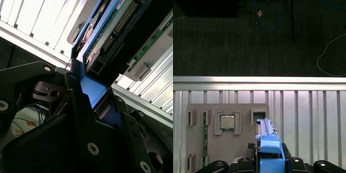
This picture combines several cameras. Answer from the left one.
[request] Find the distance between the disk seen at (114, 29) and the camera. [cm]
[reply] Looks like 11.2 cm.
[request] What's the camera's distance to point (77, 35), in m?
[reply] Estimated at 0.335 m.
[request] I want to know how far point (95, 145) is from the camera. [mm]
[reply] Its depth is about 69 mm.
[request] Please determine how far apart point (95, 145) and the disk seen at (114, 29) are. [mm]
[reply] It's about 82 mm.
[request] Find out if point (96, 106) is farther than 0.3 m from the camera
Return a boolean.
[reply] false
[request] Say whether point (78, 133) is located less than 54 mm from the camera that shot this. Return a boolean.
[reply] false
